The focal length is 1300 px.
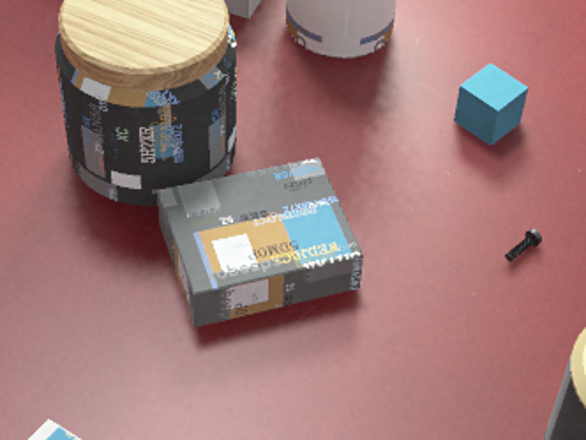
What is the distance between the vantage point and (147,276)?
667mm

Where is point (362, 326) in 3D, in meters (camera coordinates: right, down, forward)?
(0.035, 0.053, 0.650)

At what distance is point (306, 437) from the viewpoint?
1.993 feet

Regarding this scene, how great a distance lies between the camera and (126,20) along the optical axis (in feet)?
2.122

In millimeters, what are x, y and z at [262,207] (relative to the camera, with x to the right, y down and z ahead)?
(-15, -6, 663)

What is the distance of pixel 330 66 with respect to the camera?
775 millimetres

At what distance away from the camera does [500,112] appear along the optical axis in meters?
0.719

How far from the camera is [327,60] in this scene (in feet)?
2.553

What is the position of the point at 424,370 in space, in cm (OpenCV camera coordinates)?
(6.4, 7.4, 63.4)

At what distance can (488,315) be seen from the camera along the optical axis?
657mm

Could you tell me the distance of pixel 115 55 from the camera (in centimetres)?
63.0

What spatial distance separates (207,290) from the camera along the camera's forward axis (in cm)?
62.8
